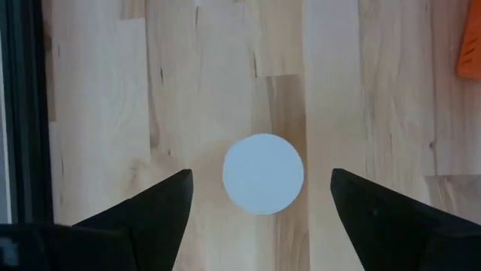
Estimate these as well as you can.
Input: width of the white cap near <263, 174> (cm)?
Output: 4.4 cm.
